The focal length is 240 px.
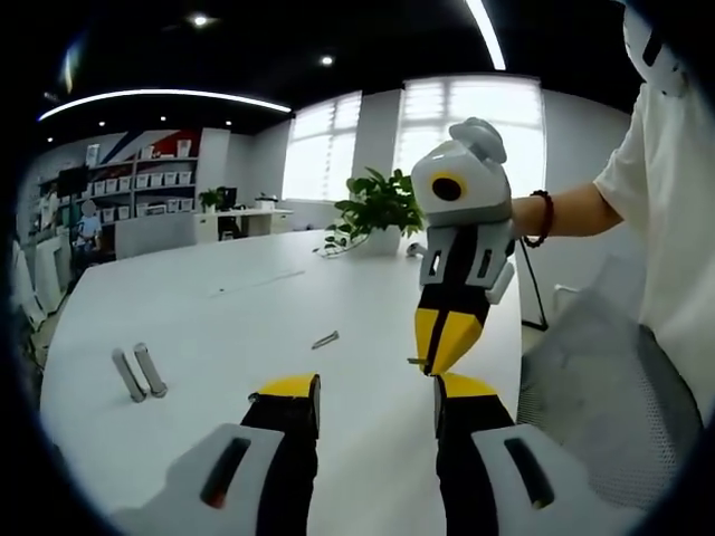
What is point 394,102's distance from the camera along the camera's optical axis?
2502 mm

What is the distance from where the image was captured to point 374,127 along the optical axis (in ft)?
9.011

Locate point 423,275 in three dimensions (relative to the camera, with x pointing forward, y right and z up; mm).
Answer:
(196, 42, -2)

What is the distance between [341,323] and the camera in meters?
0.411

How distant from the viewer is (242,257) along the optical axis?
0.730 m

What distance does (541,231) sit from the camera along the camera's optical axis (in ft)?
0.800

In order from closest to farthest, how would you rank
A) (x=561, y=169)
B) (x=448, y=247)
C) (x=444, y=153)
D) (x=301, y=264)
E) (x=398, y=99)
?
(x=444, y=153), (x=448, y=247), (x=301, y=264), (x=561, y=169), (x=398, y=99)

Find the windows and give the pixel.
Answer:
(447, 124)

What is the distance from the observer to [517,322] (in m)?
0.474

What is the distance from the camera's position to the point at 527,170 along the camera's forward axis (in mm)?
1880

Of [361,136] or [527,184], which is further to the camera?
[361,136]

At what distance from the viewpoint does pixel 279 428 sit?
0.060m

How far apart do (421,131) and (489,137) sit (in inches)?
112.97

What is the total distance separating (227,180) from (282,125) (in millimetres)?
1781

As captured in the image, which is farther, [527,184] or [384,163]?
[384,163]

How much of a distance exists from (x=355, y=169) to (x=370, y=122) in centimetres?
71.4

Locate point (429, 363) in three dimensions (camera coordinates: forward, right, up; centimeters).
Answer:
(15.2, 3.9, -6.3)

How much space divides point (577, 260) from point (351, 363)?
240.7cm

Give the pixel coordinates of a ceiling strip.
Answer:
(158, 92)
